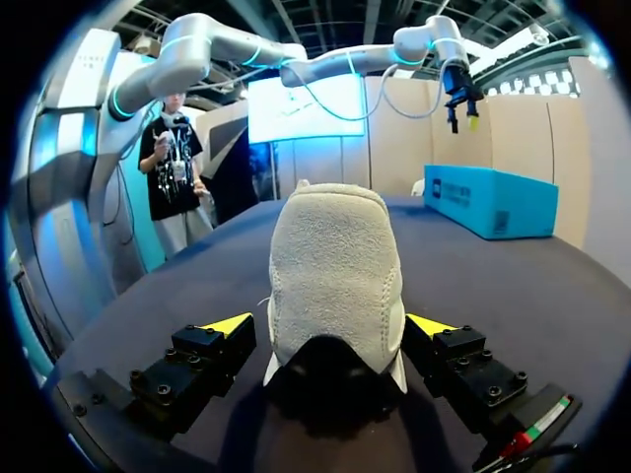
Looking at this photo, what's the depth of pixel (x=261, y=156)? I need it in millimeters. Use a full sentence. -> The depth of pixel (x=261, y=156) is 1896 millimeters.
Which has the lower depth value, pixel (x=497, y=291) or pixel (x=243, y=204)? Use a full sentence. -> In the depth comparison of pixel (x=497, y=291) and pixel (x=243, y=204), the closer one is pixel (x=497, y=291).
Pixel (x=411, y=213) is less than 300 millimeters from camera, true? True or false? -> False
If I'm looking through this camera, how far away is pixel (x=404, y=256)? I need it in millimeters. Use a full sentence. -> The depth of pixel (x=404, y=256) is 298 millimeters.
What distance is pixel (x=405, y=241) from the camera at? I need it in millimeters. Use a full sentence. -> The z-distance from the camera to pixel (x=405, y=241) is 352 millimeters.
